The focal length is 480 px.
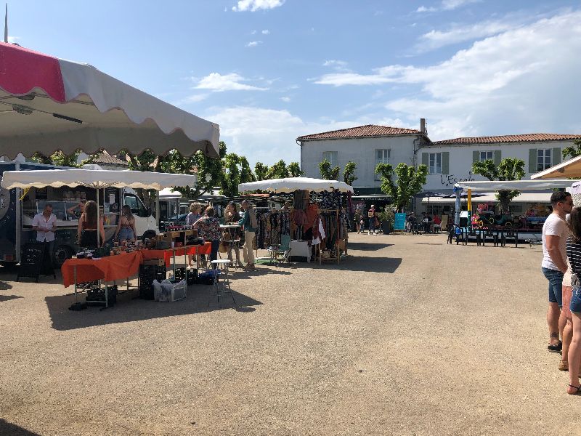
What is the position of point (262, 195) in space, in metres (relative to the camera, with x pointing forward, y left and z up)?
(17.73, 1.03, 0.82)

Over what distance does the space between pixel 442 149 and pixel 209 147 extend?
33847 mm

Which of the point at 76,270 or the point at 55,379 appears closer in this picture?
the point at 55,379

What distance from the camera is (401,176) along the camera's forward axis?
3153 centimetres

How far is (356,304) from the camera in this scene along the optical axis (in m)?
7.63

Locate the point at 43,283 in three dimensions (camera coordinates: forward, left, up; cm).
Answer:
(993, 511, -136)

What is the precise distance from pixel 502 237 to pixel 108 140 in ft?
56.1

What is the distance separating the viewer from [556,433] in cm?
334

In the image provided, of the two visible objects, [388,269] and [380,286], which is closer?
[380,286]

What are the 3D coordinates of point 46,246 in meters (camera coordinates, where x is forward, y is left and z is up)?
(10.48, 5.33, -0.63)

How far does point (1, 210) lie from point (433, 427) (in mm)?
11154

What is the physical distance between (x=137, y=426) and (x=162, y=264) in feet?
16.9

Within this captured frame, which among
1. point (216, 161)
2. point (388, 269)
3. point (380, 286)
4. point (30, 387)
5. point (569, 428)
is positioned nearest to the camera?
point (569, 428)

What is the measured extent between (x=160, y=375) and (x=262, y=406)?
3.93ft

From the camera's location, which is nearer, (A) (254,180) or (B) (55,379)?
(B) (55,379)

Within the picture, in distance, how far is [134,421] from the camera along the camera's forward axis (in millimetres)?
3547

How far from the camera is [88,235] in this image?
10102mm

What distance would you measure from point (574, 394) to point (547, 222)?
5.68 feet

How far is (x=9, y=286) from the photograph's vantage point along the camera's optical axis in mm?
9562

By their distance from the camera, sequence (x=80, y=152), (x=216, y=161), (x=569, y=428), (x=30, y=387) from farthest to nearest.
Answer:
(x=216, y=161)
(x=80, y=152)
(x=30, y=387)
(x=569, y=428)

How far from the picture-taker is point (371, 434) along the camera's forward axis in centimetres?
335

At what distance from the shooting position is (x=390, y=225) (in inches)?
1120

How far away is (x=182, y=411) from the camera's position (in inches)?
146
